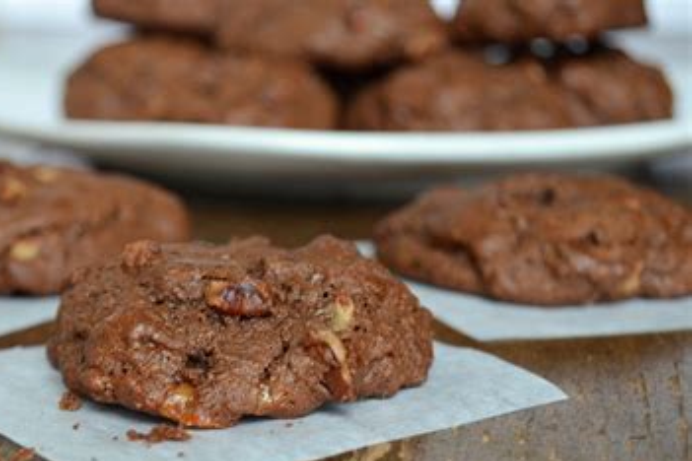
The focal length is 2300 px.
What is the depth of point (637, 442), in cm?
39.8
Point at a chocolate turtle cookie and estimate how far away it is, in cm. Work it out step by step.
Position in the image: (239, 331)
Edges: (54, 335), (428, 328)
Size in the image = sqrt((428 - 54)**2 + (335 - 328)**2) = 374 px
Actual size ~ 6.7 cm
Distance from the camera = focal length * actual size / size in the image = 2300 * 6.7 / 374 = 41.2 cm
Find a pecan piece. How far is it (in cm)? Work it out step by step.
Position in the image: (239, 298)
Edges: (206, 292), (269, 302)
Size in the image = sqrt((269 - 206)**2 + (302 - 292)**2) = 64 px
Actual size ~ 1.1 cm
Distance from the camera = focal length * actual size / size in the image = 2300 * 1.1 / 64 = 39.5 cm
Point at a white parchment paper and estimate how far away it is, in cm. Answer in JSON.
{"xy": [211, 452], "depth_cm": 39.1}
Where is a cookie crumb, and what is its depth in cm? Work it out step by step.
Position in the image: (160, 434)
Edges: (129, 436), (188, 432)
Size in the image = sqrt((188 - 129)**2 + (436 - 432)**2) = 59 px
Actual size ~ 1.0 cm
Distance from the camera = focal length * actual size / size in the image = 2300 * 1.0 / 59 = 39.0 cm
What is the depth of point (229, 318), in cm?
41.3
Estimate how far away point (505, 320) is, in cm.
47.8
